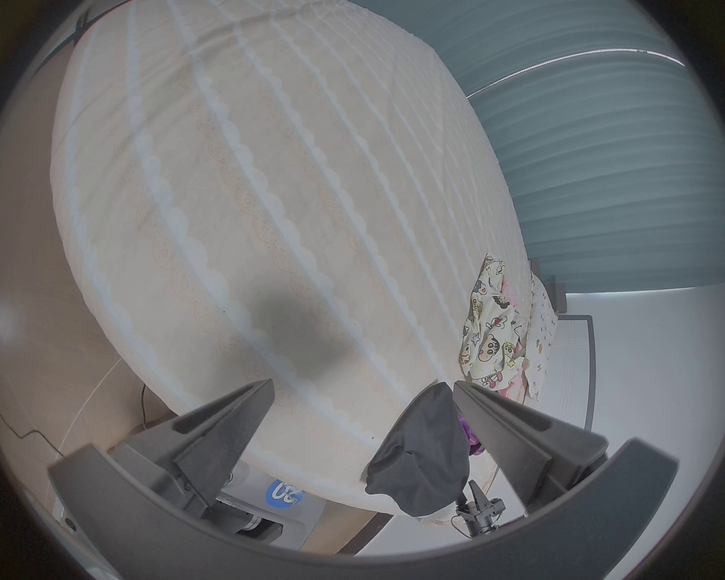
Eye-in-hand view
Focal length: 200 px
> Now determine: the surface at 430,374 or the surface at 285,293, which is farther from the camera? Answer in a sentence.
Comparing how far the surface at 430,374 and the surface at 285,293 are from the camera, the farther is the surface at 430,374.
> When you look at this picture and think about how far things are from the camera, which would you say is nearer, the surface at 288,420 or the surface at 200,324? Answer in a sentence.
Comparing the surface at 288,420 with the surface at 200,324, the nearer to the camera is the surface at 200,324.
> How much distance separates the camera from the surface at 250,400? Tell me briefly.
The surface at 250,400 sits 68 mm from the camera.
